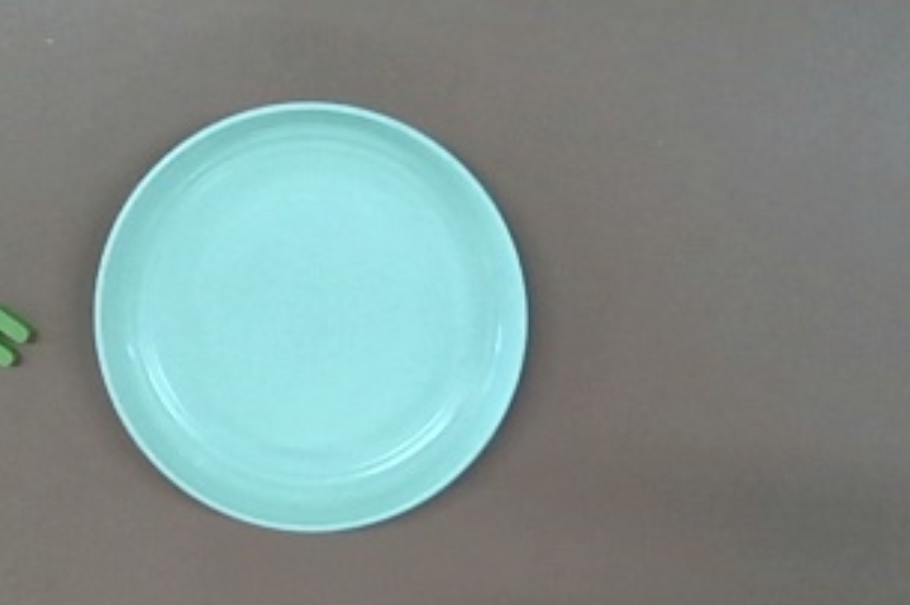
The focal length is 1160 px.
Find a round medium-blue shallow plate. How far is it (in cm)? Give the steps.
Pixel: (311, 293)
Edge pixels: (96, 315), (526, 315)
Size in the image = 526 - 96 = 430 px
Physical size ≈ 19.8 cm
Depth = focal length · physical size / size in the image = 1160 · 19.8 / 430 = 53.4 cm
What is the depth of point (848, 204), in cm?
53.4
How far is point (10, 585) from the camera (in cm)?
59.1
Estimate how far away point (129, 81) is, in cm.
53.2
